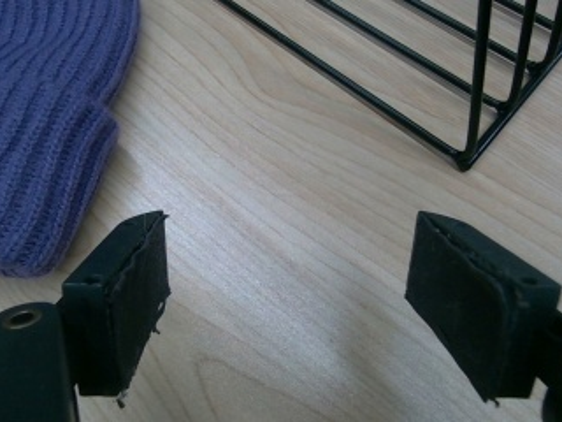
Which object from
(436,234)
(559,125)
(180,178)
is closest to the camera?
(436,234)

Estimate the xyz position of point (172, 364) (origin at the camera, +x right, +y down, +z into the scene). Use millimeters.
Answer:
(-32, 46, 113)

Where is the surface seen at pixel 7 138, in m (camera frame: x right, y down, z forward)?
(-0.092, -0.025, 0.122)

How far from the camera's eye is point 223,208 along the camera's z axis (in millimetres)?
136

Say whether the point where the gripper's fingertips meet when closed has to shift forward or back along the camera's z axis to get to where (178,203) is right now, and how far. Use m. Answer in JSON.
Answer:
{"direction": "forward", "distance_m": 0.023}

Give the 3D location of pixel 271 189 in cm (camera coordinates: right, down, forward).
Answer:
(-0.4, -0.8, 14.1)

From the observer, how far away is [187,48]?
0.17 m

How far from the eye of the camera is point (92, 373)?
6.4 cm

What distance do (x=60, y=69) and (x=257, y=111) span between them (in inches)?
3.14

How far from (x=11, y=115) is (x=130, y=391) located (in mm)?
101

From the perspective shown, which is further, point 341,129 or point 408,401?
point 341,129

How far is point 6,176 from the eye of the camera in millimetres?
117

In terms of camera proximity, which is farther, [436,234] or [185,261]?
[185,261]

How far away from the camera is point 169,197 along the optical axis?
0.14m

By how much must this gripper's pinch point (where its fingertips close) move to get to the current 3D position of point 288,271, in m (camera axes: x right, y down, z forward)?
(0.001, 0.014, 0.015)

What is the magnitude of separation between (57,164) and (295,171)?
8.3cm

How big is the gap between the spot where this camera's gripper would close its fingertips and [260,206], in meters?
0.03

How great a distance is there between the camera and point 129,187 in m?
0.14

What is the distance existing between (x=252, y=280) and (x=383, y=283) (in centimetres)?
4.4

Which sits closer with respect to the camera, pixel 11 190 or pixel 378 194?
pixel 11 190

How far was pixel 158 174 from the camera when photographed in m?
0.14

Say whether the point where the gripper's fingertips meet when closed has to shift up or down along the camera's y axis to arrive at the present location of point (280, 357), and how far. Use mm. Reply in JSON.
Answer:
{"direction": "down", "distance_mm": 38}

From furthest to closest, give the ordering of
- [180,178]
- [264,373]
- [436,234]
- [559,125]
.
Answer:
[559,125]
[180,178]
[264,373]
[436,234]

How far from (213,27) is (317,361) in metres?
0.15

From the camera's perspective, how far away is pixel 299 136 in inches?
5.97

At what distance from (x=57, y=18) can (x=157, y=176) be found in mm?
95

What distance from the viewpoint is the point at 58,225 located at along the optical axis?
116mm
